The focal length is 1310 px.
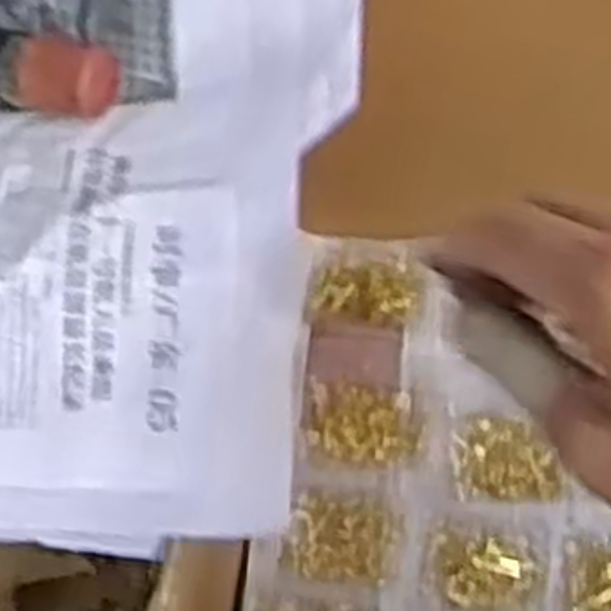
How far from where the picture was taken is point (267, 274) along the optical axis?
454mm

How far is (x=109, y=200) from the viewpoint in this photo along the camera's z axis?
0.467 m

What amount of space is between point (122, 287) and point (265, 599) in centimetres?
36.7

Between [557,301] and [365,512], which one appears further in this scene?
[365,512]

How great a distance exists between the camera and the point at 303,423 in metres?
0.813

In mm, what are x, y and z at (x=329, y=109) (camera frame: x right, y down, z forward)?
(8, -69, 469)

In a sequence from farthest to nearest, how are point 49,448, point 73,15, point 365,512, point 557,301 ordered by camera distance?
point 365,512
point 73,15
point 49,448
point 557,301

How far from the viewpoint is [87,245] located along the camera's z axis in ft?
1.512

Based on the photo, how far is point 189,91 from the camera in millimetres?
481

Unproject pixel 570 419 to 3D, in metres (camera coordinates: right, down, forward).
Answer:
(0.064, 0.028, 0.315)

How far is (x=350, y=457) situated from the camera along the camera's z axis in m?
0.799

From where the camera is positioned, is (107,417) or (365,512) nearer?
(107,417)

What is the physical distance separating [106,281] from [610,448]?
21.1cm

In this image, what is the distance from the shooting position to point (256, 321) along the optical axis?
1.483 feet

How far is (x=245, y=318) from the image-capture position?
452mm

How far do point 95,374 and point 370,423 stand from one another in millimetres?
372

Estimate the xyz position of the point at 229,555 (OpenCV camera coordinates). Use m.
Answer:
(-0.046, 0.151, 0.784)

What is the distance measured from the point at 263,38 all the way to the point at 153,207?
0.243ft

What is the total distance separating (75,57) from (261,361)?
0.127 meters

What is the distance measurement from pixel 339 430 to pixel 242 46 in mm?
373

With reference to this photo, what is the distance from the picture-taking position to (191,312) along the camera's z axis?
0.452 meters

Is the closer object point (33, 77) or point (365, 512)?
point (33, 77)

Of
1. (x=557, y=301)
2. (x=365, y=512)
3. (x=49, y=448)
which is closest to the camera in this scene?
(x=557, y=301)
